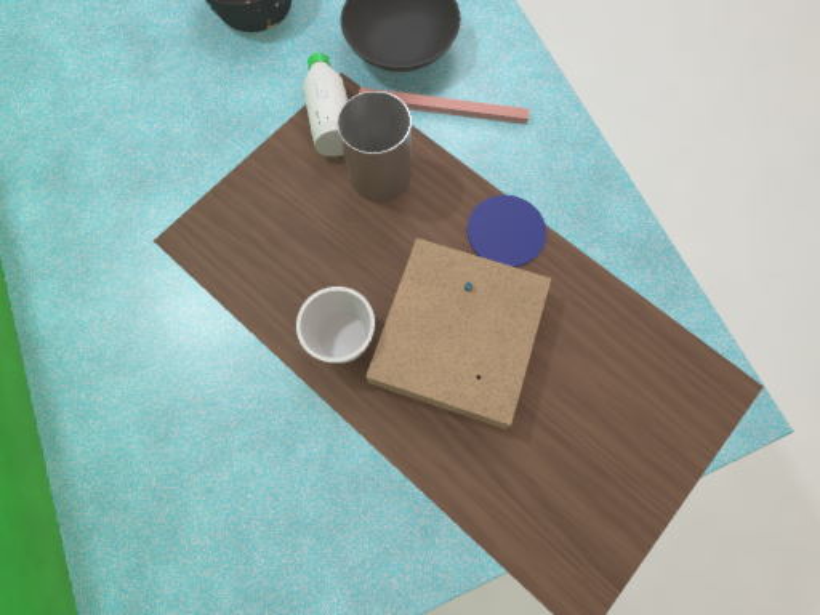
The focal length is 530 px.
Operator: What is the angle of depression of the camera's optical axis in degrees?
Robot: 72 deg
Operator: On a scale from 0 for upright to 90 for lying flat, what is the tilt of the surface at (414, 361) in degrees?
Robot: 90 deg
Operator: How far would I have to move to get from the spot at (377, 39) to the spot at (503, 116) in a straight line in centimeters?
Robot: 22 cm
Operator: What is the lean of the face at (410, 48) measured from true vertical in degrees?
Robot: 90 deg
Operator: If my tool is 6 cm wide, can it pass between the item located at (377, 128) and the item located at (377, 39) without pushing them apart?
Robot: Yes
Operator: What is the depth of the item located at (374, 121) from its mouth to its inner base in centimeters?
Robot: 11 cm
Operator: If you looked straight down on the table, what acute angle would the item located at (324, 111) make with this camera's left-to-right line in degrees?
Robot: 77 deg
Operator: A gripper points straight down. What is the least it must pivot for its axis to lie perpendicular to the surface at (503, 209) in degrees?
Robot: 0 deg
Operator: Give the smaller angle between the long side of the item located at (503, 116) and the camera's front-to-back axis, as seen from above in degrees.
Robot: 78 deg
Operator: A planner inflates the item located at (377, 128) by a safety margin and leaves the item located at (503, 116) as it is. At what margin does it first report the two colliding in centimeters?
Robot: 7 cm
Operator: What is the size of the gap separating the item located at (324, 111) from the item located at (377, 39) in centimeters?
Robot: 3 cm
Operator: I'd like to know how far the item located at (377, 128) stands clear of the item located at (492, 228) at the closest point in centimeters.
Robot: 9 cm
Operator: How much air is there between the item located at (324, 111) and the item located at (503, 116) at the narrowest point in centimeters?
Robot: 2 cm
